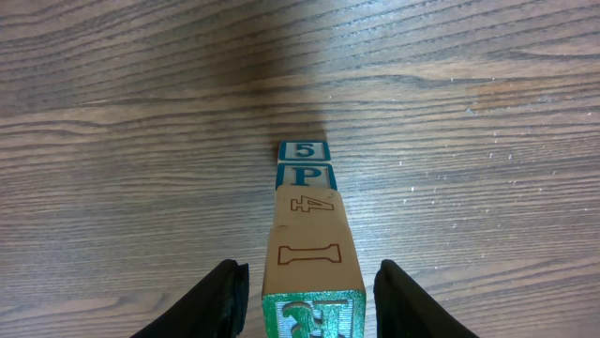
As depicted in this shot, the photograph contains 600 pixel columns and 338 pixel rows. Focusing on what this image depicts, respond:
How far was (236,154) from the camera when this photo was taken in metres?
0.199

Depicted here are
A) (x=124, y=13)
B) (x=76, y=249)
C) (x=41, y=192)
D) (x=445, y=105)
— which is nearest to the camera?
(x=124, y=13)

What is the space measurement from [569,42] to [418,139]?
9.4cm

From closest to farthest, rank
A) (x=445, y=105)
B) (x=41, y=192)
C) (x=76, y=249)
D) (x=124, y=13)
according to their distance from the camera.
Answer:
1. (x=124, y=13)
2. (x=445, y=105)
3. (x=41, y=192)
4. (x=76, y=249)

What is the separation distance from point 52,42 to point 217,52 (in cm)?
9.2

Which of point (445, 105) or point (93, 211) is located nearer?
point (445, 105)

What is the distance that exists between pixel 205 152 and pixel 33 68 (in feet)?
0.349

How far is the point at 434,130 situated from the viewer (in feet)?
0.628

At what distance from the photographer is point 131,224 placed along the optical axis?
22.4cm

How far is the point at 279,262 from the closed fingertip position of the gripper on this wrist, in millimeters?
7

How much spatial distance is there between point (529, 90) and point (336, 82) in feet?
0.381

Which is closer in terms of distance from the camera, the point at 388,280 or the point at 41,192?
the point at 388,280

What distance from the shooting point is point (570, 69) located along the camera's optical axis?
0.175 m

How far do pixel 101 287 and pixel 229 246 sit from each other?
0.399ft

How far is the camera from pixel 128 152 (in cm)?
19.8

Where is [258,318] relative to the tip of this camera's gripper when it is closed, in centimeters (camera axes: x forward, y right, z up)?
(17.6, -3.8, -9.9)

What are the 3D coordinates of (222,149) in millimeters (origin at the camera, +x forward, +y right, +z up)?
(197, -51, 13)

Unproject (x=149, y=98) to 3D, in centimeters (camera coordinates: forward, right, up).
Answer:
(18.2, -9.1, 4.3)

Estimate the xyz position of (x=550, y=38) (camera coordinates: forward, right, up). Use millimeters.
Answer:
(167, 138, 73)

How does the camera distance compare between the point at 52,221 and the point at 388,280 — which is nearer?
the point at 388,280

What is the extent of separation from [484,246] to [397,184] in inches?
3.71

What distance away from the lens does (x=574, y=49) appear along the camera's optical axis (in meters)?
0.170

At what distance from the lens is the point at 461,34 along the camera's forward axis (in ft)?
0.545

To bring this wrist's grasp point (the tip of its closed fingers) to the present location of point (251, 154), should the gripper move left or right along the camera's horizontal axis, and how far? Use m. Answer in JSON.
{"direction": "left", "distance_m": 0.031}

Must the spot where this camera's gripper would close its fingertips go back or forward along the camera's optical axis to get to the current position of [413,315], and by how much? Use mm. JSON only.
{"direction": "back", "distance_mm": 32}

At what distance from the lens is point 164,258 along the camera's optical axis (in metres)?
0.239

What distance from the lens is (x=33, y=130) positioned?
0.625 feet
